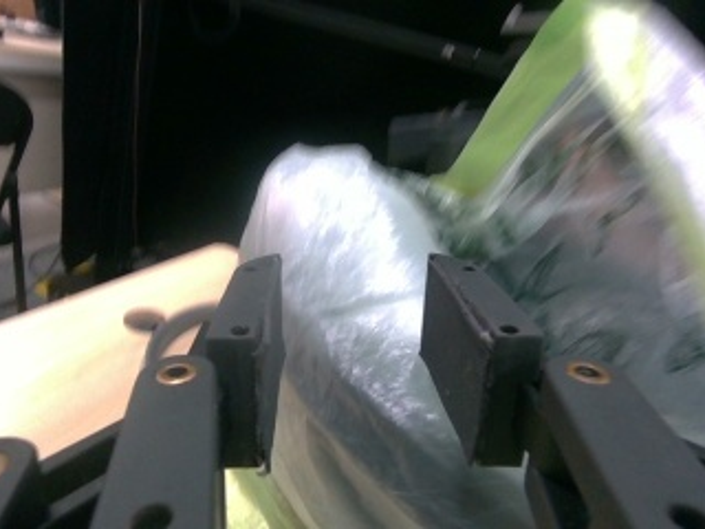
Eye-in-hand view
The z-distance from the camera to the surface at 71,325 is 485 millimeters.
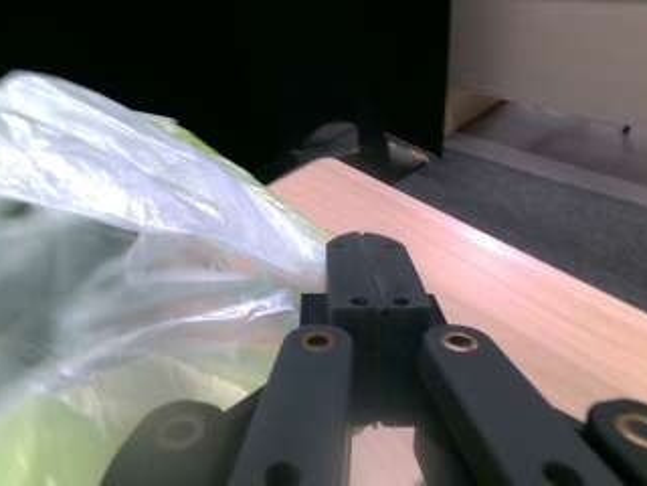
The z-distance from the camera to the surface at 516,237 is 1387 millimeters.
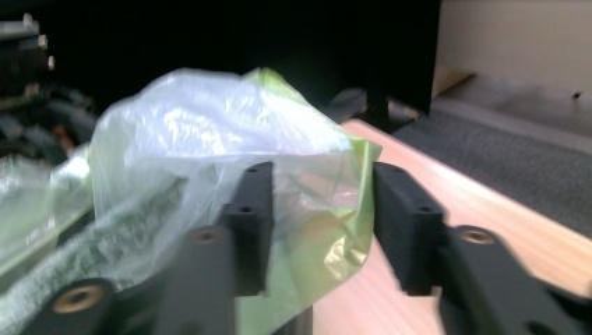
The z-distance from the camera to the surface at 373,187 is 108 millimeters.
